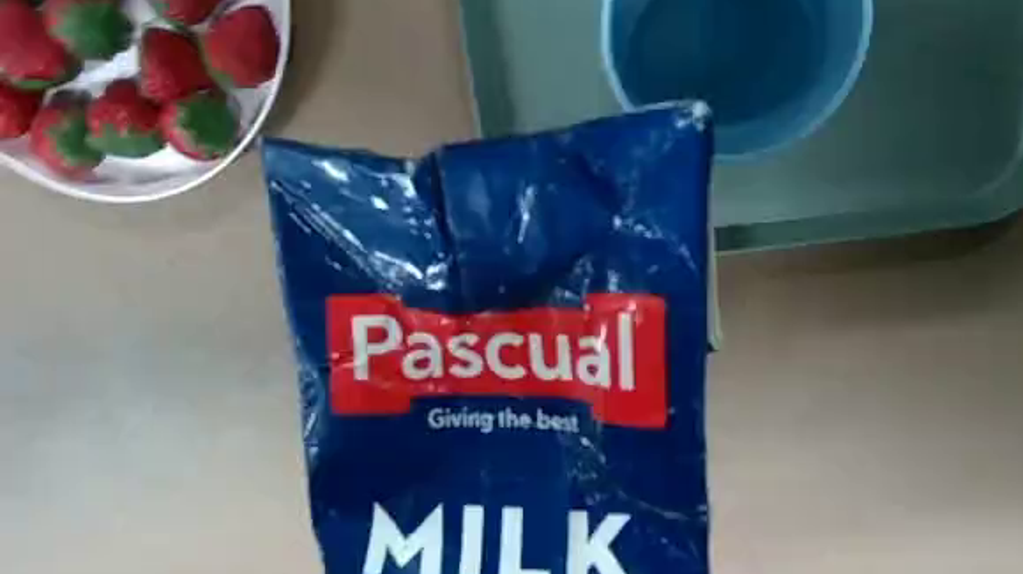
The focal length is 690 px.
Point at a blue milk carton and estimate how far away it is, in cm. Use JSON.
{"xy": [515, 449], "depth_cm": 10.3}
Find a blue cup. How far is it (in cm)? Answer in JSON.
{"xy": [737, 32], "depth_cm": 29.0}
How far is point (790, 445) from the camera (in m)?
0.36
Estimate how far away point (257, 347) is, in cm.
36.6
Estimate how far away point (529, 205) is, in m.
0.10
